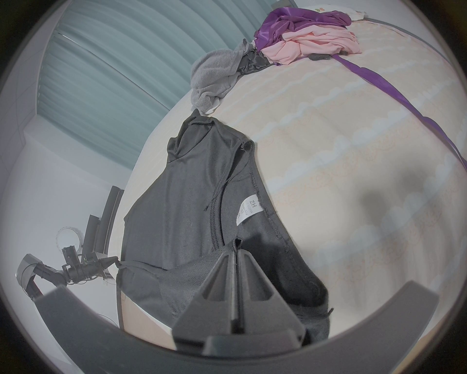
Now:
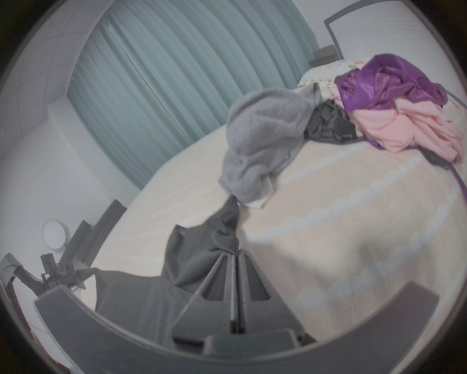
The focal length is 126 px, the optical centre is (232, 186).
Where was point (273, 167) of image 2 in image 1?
[219, 93]
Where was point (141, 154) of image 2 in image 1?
[126, 135]
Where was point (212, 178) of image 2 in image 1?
hidden
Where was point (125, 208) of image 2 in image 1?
[123, 190]
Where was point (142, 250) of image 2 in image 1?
[151, 177]
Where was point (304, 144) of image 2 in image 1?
[240, 78]
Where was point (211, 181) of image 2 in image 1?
hidden
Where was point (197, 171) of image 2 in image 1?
[180, 119]
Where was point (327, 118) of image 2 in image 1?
[251, 59]
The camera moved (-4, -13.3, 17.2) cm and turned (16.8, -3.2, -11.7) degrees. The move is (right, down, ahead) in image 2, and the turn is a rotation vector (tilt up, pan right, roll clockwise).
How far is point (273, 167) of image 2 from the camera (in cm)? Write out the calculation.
Match in image 1: (219, 93)
Lens distortion: too large to triangulate
Depth by eye ≈ 19.0 cm
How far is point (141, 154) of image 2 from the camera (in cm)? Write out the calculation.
Match in image 1: (126, 135)
Lens distortion: too large to triangulate
Depth by eye ≈ 160.6 cm
